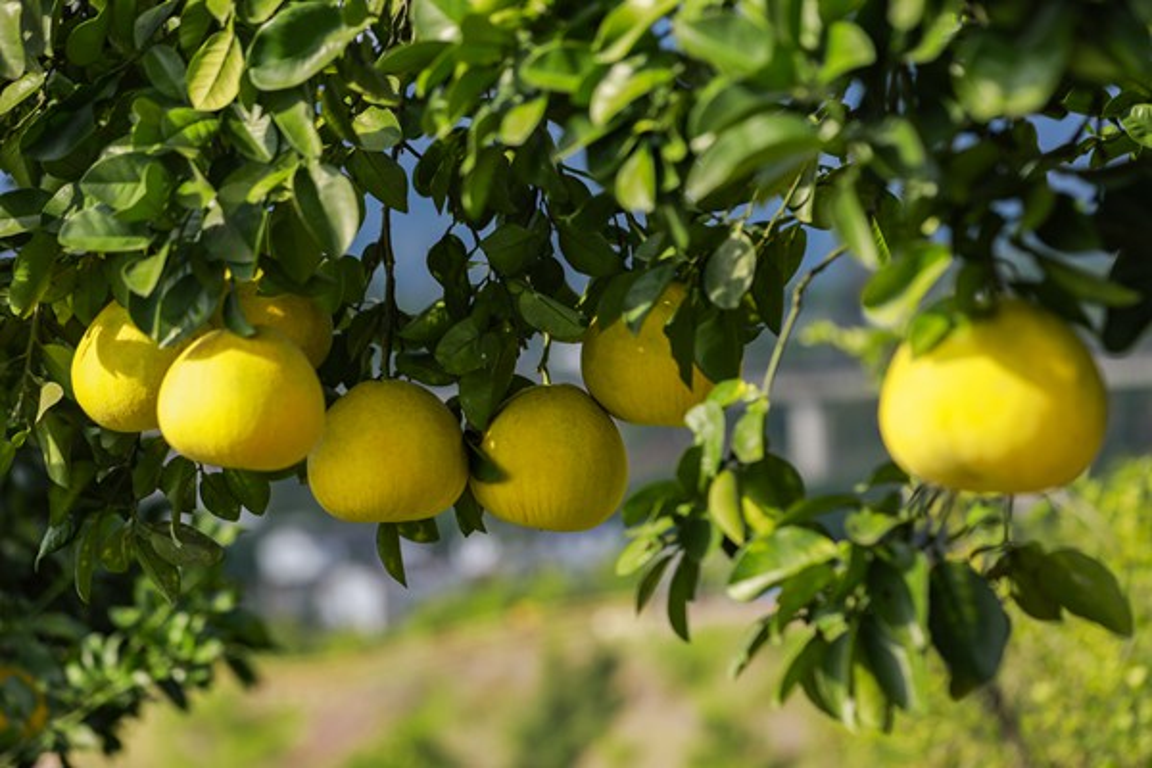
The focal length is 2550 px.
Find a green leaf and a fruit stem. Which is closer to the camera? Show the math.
Green leaf: pixel (966, 626), depth ≈ 180.3 cm
Fruit stem: pixel (386, 290), depth ≈ 225.0 cm
Comparison: 180.3 < 225.0
Closer: green leaf
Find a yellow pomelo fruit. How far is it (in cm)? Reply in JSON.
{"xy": [995, 406], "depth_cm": 173.8}
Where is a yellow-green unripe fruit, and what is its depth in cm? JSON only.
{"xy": [388, 456], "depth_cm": 213.1}
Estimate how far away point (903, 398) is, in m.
1.78
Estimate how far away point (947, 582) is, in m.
1.82
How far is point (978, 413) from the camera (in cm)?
174.1
